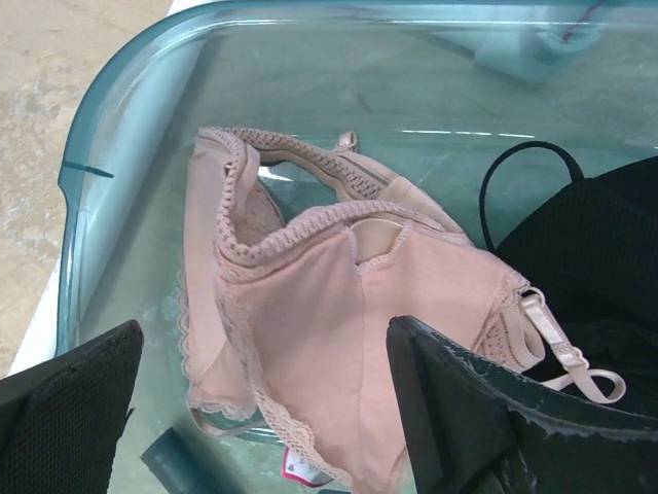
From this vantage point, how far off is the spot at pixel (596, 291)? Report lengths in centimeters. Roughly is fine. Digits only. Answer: 20
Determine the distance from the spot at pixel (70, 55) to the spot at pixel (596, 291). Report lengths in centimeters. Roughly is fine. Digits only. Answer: 33
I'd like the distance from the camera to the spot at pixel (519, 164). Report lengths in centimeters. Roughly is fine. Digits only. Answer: 26
